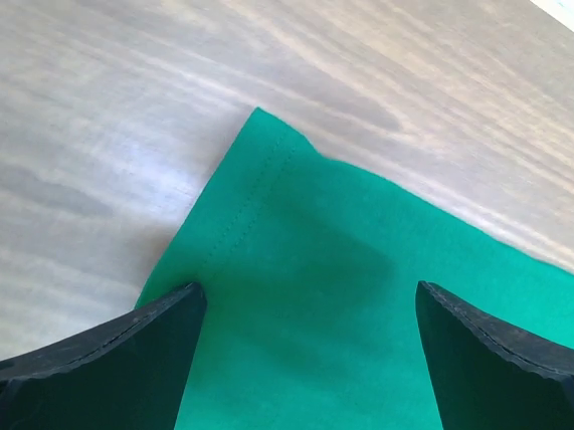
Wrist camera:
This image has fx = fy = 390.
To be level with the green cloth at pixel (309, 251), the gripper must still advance 18 mm.
